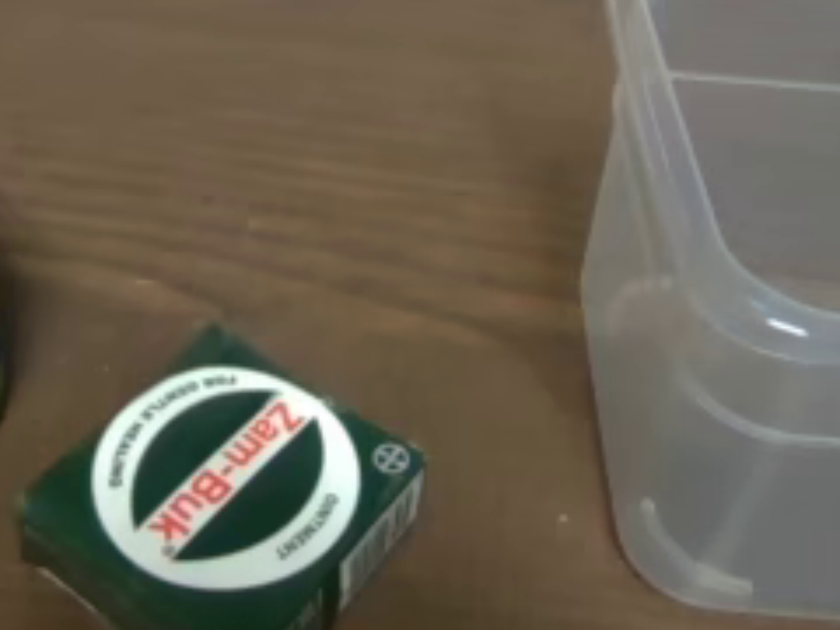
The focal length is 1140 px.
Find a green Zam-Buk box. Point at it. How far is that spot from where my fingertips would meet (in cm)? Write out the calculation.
Where the fingertips would meet: at (358, 559), depth ≈ 9.5 cm
Green Zam-Buk box: at (215, 519), depth ≈ 23.1 cm
Ahead = object depth - fingertip depth = 23.1 - 9.5 = 13.6 cm
Right of the fingertips ≈ -3.0 cm
Down from the fingertips ≈ 4.0 cm
Straight-line distance = sqrt(ahead^2 + right^2 + down^2) = sqrt(13.6^2 + (-3.0)^2 + 4.0^2) = 14.5 cm
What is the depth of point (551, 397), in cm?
29.8
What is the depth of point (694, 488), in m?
0.23
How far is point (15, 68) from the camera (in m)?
0.39
